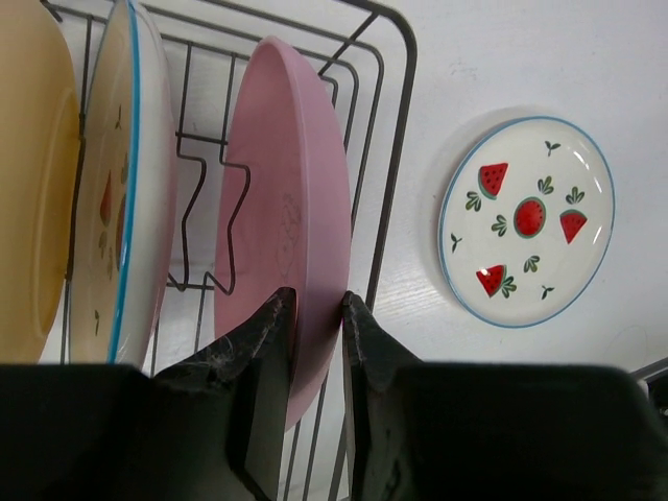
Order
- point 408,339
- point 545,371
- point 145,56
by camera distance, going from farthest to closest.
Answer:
1. point 408,339
2. point 145,56
3. point 545,371

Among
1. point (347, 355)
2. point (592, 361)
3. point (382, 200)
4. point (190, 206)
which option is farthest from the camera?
point (592, 361)

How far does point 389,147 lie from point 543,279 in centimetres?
21.9

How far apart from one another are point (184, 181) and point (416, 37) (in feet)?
0.74

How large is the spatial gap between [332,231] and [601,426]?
10.2cm

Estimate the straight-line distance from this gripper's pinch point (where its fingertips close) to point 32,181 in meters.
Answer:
0.13

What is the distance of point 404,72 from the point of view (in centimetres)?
34.8

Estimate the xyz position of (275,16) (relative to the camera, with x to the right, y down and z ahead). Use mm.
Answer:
(-44, -176, 300)

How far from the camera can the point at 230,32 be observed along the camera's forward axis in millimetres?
299

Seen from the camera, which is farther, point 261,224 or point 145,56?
point 261,224

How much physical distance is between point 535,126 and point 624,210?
16.6 centimetres

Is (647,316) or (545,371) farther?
(647,316)

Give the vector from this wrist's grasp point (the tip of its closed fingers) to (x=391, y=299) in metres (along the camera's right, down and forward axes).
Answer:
(0.060, 0.025, 0.236)

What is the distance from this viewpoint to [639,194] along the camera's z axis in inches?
17.88

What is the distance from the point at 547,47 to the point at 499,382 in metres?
0.45

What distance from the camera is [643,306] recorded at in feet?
1.61

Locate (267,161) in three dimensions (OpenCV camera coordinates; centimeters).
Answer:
(-3.6, -5.1, 22.5)

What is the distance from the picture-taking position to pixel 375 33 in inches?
13.15

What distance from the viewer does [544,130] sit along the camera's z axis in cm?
38.8

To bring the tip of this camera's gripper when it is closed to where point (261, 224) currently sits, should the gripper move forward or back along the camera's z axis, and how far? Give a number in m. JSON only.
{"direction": "forward", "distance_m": 0.080}

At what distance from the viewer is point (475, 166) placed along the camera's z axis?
37.7cm

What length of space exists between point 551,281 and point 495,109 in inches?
7.42

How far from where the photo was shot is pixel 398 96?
35.0 centimetres

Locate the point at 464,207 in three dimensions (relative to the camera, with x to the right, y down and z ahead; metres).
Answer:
(0.122, -0.044, 0.382)

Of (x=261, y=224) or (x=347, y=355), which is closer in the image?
(x=347, y=355)

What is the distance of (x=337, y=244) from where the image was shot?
0.430ft

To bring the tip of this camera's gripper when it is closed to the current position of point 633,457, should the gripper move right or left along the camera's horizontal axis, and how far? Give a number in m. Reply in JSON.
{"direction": "right", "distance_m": 0.029}
